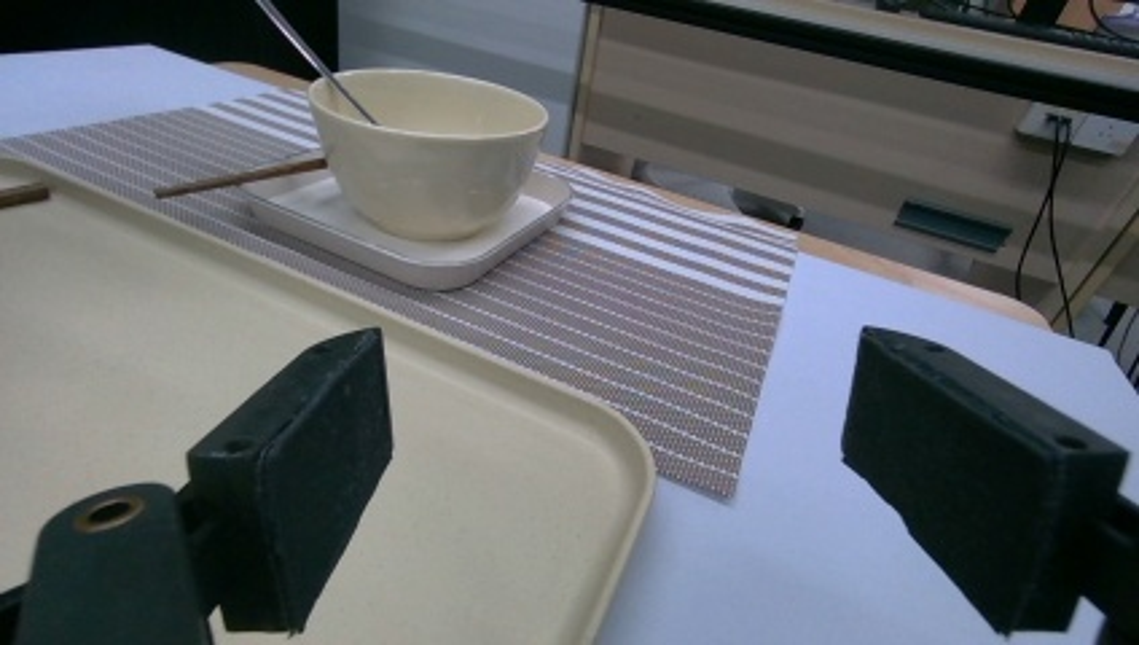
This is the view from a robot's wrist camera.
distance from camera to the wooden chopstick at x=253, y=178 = 312 millimetres
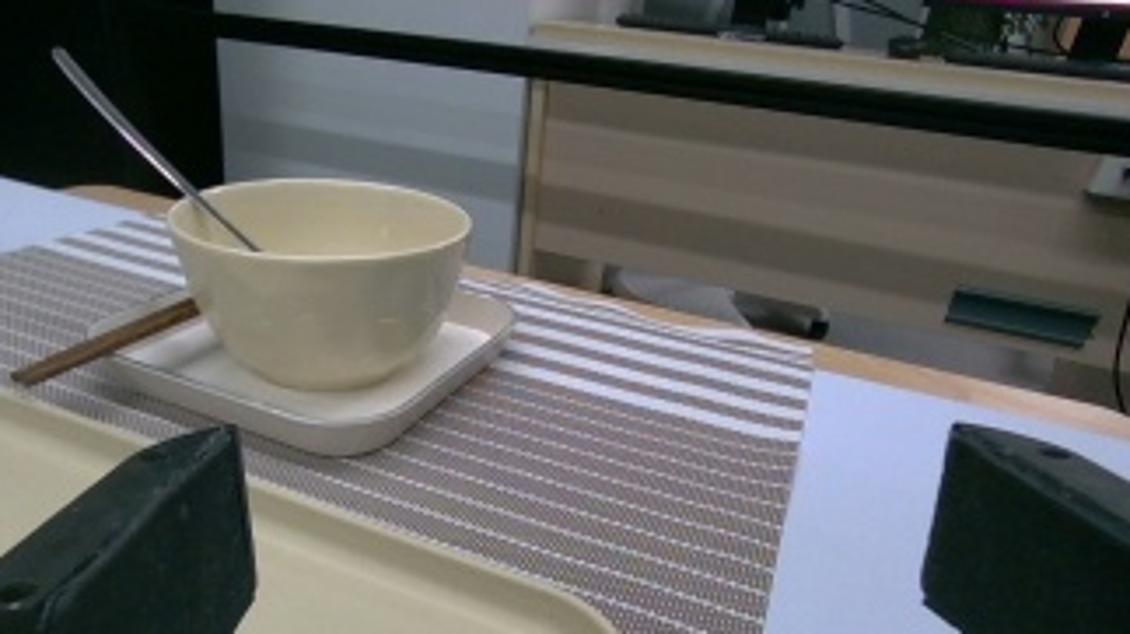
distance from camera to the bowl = 271 millimetres
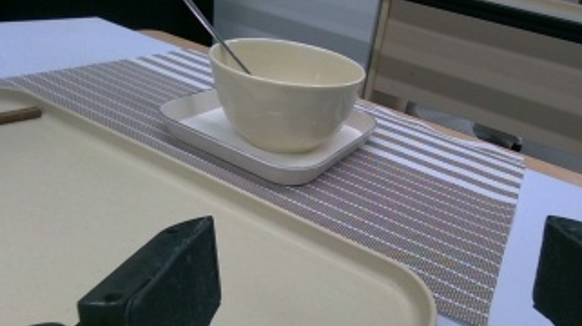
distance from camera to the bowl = 269 millimetres
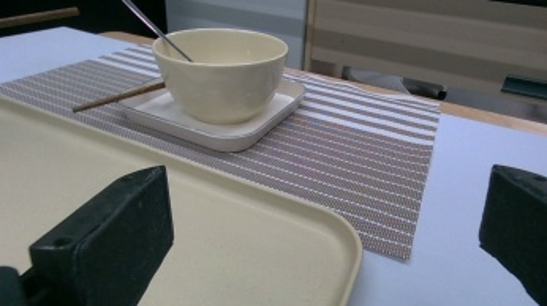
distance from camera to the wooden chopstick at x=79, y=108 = 322 millimetres
